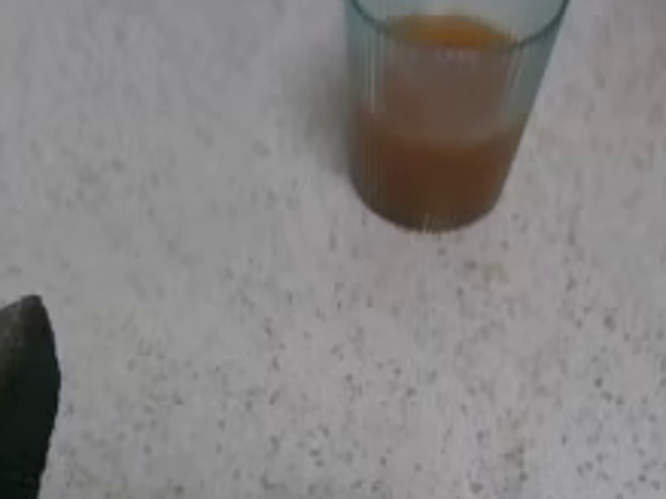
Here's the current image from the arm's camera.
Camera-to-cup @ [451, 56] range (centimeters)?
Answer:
around 35.8 centimeters
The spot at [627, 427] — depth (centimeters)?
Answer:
around 38.2 centimeters
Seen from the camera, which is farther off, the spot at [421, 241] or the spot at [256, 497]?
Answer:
the spot at [421, 241]
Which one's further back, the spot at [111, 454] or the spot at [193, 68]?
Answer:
the spot at [193, 68]
